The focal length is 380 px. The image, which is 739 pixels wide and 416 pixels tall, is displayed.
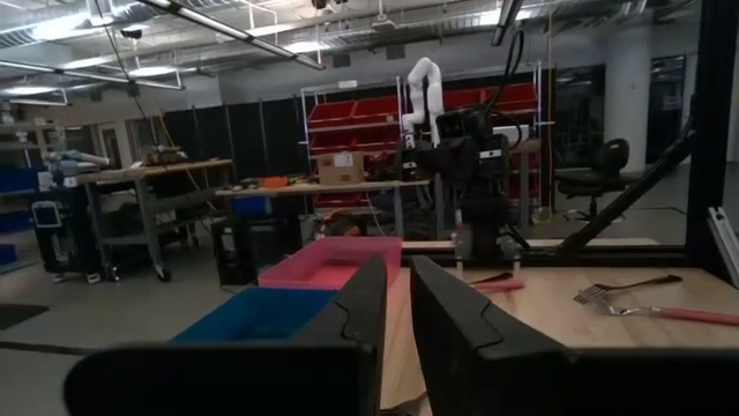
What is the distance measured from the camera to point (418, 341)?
0.095 m

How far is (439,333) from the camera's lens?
7.9 cm

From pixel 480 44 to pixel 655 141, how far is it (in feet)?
7.494

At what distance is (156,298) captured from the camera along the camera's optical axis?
9.770 ft

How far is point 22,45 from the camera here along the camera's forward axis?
4.313 meters

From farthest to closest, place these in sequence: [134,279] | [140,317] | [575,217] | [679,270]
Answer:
[134,279] → [575,217] → [140,317] → [679,270]

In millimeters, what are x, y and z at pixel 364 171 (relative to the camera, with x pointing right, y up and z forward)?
(-60, 307, 2877)

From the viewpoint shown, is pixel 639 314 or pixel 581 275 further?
pixel 581 275

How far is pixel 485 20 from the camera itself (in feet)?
14.280

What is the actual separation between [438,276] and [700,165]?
2.463ft

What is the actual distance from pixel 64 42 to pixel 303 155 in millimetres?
3329

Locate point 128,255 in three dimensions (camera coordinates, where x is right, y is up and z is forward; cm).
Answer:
(-244.4, -44.4, 372.1)

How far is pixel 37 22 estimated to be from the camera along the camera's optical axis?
3755mm

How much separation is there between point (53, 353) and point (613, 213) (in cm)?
294.3

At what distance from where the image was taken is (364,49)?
15.754ft

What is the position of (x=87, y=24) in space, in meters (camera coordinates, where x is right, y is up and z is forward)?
(-2.892, 1.895, 3.752)

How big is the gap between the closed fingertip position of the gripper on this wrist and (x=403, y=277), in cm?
62.1

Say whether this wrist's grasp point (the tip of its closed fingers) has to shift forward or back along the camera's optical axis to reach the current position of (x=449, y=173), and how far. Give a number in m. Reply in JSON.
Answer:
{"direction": "forward", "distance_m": 0.452}

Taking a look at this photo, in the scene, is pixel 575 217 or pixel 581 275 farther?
pixel 575 217

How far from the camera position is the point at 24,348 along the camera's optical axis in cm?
232.0

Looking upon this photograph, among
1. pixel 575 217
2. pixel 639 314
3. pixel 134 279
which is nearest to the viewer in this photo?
pixel 639 314

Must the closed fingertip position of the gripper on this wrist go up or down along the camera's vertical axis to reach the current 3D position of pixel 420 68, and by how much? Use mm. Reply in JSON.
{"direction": "up", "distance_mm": 998}

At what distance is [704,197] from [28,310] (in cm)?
409.4

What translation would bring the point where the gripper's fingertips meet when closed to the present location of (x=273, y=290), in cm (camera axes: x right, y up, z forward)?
(-15.7, -9.8, 44.6)

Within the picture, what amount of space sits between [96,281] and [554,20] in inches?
217.70

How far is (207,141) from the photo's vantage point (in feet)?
14.183

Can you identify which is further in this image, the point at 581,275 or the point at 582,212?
the point at 582,212
